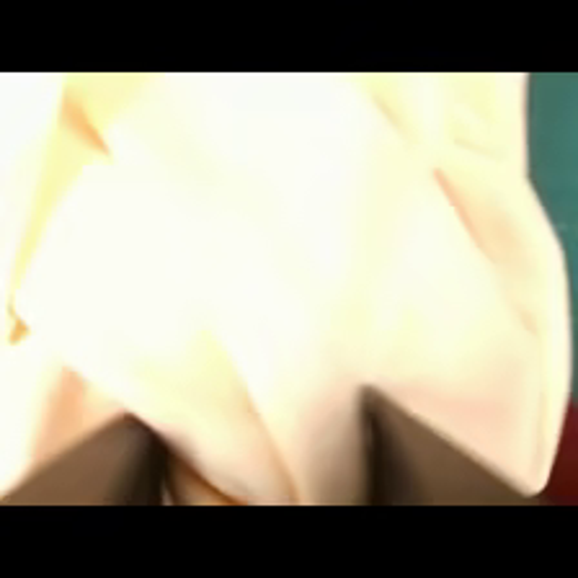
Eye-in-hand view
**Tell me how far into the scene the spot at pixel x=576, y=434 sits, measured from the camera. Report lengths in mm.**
about 216 mm

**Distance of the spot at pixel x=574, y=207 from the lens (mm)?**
about 219 mm

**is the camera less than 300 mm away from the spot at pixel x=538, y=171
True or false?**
true

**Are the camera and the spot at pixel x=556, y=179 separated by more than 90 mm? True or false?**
true

